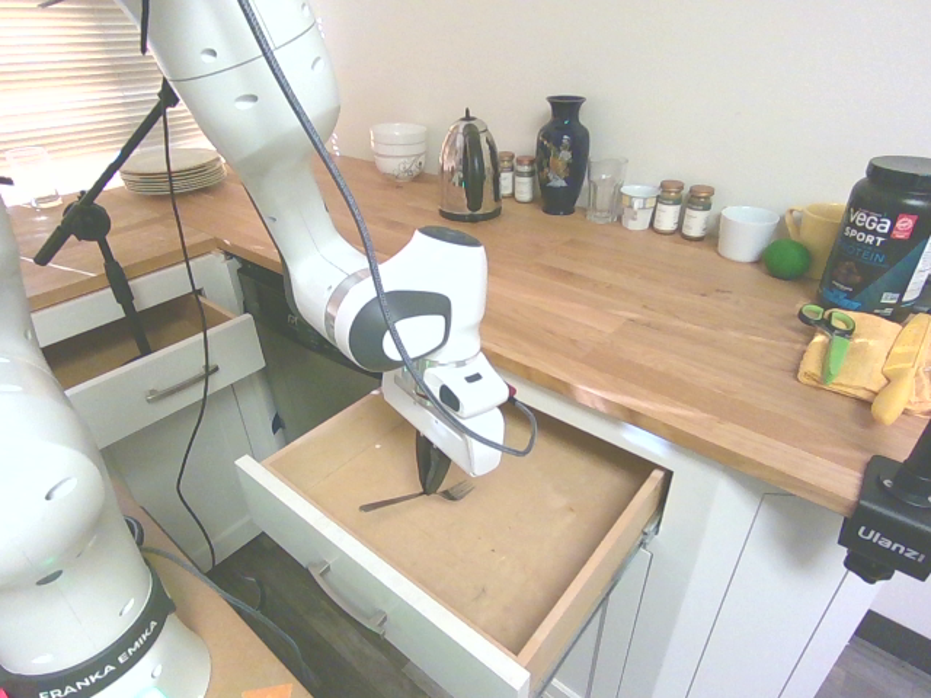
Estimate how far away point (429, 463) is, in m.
0.711
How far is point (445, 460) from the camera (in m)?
0.709
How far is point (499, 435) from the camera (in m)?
0.623
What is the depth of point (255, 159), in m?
0.405
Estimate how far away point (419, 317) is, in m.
0.533
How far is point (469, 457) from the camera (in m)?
0.624
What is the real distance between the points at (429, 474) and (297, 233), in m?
0.338
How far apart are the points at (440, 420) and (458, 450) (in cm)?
4.1
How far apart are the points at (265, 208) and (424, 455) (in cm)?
35.3
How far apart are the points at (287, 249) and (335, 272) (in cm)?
5.4
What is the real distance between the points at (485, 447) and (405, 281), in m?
0.202
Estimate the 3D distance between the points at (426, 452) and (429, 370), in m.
0.147
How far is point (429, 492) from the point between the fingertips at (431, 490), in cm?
1.6
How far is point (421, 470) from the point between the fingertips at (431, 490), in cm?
3.6
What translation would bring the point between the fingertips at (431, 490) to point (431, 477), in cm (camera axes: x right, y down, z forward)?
0.2, -2.4, -3.1
